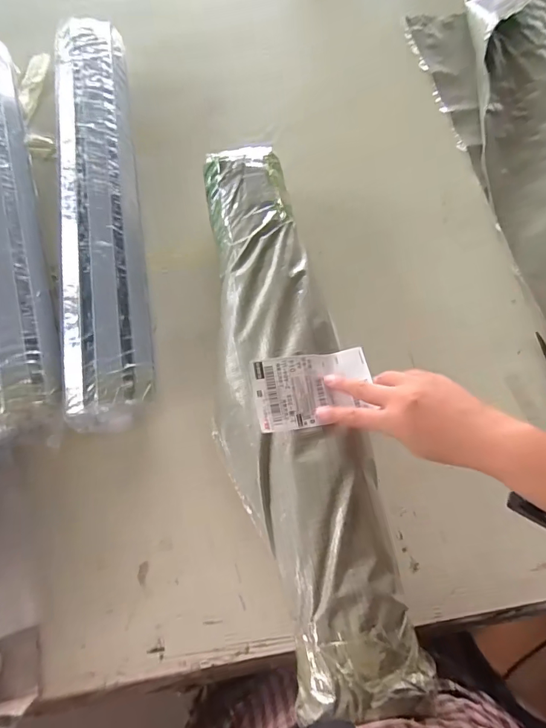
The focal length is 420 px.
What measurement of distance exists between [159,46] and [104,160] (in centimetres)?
30.1

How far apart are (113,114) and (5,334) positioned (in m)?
0.344

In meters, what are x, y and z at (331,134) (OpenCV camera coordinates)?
(0.097, -0.381, 0.701)

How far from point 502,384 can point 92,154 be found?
603 mm

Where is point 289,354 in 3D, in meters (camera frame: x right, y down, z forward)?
(0.017, -0.011, 0.450)

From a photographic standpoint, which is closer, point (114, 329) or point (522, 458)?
point (522, 458)

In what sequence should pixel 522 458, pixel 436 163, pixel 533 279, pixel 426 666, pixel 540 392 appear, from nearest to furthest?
pixel 522 458 → pixel 426 666 → pixel 540 392 → pixel 533 279 → pixel 436 163

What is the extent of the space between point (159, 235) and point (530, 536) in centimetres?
60.3

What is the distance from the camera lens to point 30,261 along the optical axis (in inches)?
20.35

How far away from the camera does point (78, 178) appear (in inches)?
20.98

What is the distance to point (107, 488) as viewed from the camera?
47.7cm

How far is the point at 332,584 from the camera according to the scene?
382mm

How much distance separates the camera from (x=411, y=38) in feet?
2.428

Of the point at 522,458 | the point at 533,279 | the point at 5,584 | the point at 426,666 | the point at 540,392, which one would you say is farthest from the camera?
the point at 533,279

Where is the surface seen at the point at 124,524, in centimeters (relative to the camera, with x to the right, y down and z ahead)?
(-16.5, 17.9, 47.0)

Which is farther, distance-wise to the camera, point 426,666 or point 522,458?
point 426,666

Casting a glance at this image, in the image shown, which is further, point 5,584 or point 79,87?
point 79,87

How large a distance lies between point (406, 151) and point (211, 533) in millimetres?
630

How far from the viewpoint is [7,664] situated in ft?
1.406

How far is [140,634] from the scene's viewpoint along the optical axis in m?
0.442

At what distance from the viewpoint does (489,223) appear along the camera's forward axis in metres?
0.603

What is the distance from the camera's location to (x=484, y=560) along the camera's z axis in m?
0.460

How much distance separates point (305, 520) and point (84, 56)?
69.3 cm
